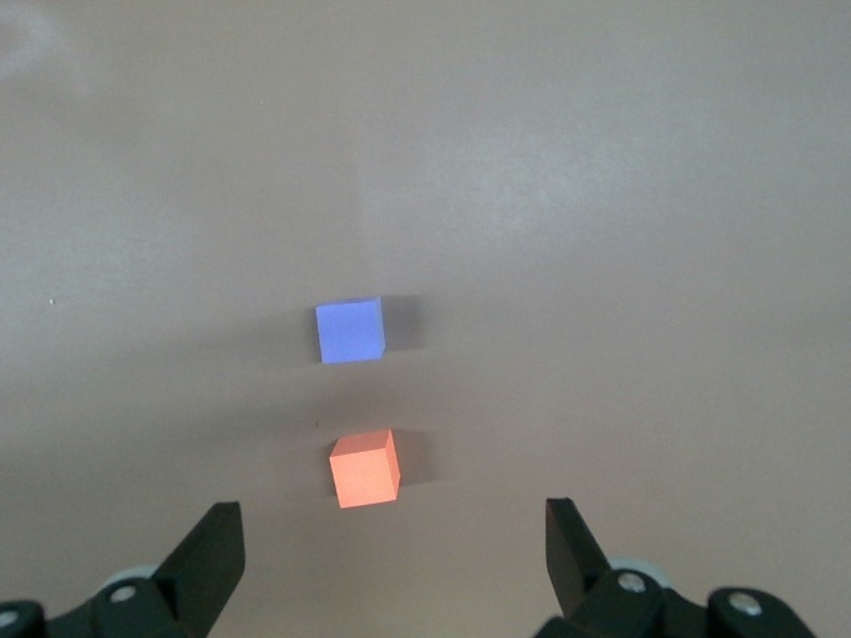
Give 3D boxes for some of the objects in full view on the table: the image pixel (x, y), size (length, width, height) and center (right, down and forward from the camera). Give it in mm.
- orange cube: [364, 469]; [68, 67, 61]; [-63, 161, 576] mm

